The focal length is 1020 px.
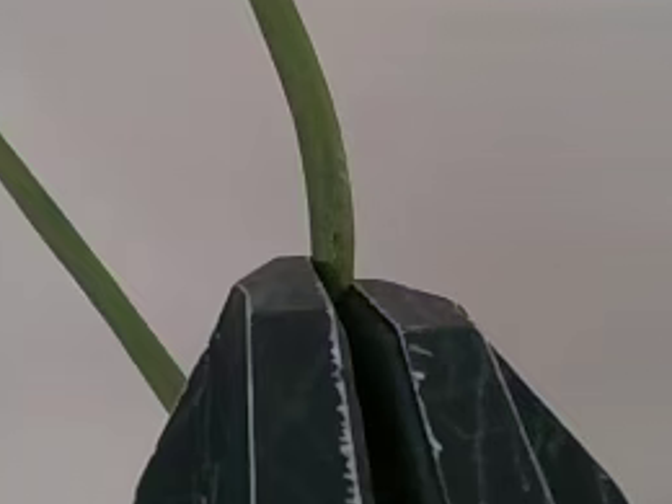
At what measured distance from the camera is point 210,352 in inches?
3.01

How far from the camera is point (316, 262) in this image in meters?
0.09

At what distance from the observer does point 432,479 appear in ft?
0.21

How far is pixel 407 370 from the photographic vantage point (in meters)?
0.07

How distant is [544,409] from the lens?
71mm

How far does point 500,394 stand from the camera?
2.81 inches

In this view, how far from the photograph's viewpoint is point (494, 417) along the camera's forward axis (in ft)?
0.23

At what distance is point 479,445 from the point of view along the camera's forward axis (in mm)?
67
